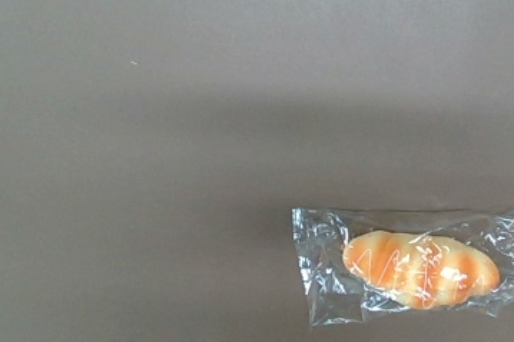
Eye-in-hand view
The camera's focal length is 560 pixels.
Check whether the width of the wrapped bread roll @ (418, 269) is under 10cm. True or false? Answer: true
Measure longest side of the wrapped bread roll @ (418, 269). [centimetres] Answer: 12.9cm
